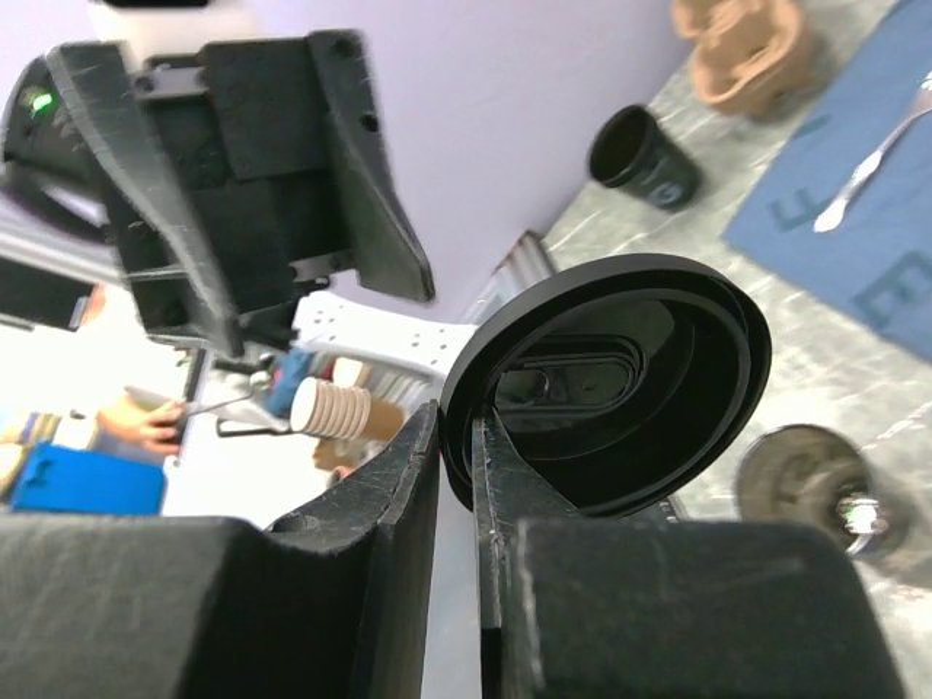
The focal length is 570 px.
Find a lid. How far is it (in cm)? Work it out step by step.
Position in the image: (622, 370)
Endpoints: (444, 385), (765, 385)
Size in pixels = 765 - 444 = 321 px
True size ≈ 8.3 cm
Distance = focal length * true size / size in pixels = 570 * 8.3 / 321 = 14.7 cm
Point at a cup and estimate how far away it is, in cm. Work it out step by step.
Position in the image: (622, 159)
Endpoints: (604, 126), (677, 209)
Size in pixels = sqrt((677 - 604)^2 + (209 - 126)^2) = 111 px
True size ≈ 12.2 cm
Distance = focal length * true size / size in pixels = 570 * 12.2 / 111 = 62.6 cm
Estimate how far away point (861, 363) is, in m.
0.438
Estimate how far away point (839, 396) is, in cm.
44.4
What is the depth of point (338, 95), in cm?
21.8
